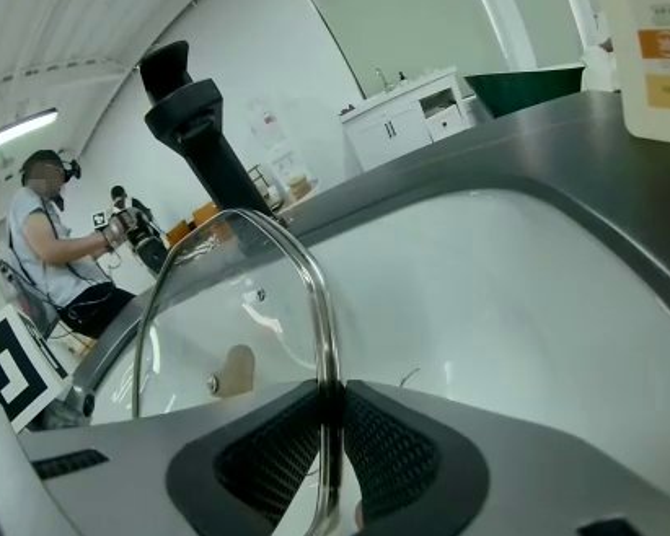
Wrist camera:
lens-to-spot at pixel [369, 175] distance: 236 mm
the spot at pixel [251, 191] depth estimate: 219 mm
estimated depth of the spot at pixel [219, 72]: 1956 mm
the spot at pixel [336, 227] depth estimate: 193 mm
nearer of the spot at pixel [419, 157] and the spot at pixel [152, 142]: the spot at pixel [419, 157]
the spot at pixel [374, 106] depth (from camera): 1706 mm
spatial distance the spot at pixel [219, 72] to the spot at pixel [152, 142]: 1223 mm
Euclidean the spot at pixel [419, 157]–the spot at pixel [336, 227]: 104 mm
